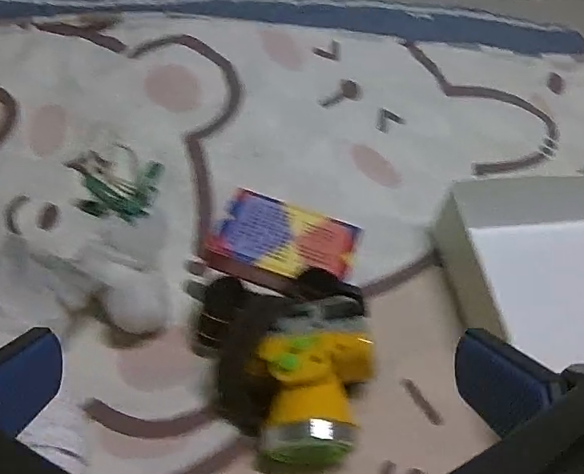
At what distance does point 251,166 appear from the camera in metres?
0.44

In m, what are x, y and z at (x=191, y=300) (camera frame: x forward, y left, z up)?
(0.363, 0.061, -0.039)

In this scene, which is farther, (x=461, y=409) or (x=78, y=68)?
(x=78, y=68)

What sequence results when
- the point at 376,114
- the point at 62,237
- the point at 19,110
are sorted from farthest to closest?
the point at 376,114 → the point at 19,110 → the point at 62,237

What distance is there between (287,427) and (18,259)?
0.596 ft

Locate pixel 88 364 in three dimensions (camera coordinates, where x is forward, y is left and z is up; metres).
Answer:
(0.320, 0.114, -0.074)

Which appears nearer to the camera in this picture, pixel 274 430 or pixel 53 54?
pixel 274 430

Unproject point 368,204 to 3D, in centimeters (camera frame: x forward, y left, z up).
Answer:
(44.0, -5.7, 2.3)

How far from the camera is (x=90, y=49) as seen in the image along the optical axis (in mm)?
465

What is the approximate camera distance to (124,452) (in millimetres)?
293

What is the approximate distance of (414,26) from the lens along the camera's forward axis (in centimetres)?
58.1

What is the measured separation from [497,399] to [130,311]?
0.24 m

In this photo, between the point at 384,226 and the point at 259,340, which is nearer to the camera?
the point at 259,340

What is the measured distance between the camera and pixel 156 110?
1.471ft

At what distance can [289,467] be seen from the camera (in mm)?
308

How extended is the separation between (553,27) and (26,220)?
25.39 inches

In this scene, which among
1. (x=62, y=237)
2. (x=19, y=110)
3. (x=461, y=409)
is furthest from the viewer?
(x=19, y=110)

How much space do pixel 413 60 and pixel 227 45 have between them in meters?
0.17

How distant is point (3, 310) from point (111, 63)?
24.4cm

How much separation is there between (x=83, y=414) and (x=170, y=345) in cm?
7.2

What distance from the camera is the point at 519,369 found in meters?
0.11

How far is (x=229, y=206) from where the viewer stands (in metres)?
0.42

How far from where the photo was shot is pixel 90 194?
1.329 feet
